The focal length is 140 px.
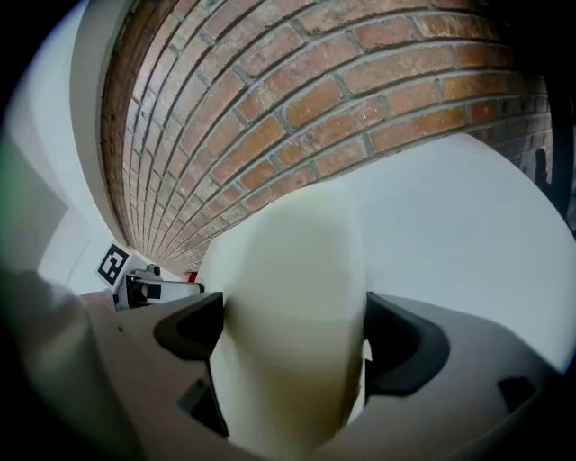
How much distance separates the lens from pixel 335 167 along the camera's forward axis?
27.1cm

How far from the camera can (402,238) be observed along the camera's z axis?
152 mm

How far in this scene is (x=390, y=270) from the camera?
0.487 ft

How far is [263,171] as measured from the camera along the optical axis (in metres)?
0.31

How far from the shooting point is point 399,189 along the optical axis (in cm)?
18.2

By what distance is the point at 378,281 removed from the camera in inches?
6.04

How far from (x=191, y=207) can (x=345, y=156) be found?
1.771ft

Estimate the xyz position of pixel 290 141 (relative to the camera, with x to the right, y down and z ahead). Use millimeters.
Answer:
(1, -177, 246)

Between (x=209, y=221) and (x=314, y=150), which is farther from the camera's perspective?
(x=209, y=221)

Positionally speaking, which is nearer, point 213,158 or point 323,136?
point 323,136

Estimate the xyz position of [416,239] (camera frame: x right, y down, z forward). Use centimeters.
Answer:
(16.6, 1.4, 13.9)

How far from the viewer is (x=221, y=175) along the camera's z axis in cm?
32.9

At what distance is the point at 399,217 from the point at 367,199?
0.06 meters

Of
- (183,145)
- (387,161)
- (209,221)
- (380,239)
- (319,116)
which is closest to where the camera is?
(380,239)

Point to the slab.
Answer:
(289, 262)

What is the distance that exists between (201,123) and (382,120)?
37.0cm

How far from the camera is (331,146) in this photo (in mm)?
239

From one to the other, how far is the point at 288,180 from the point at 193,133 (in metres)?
0.26
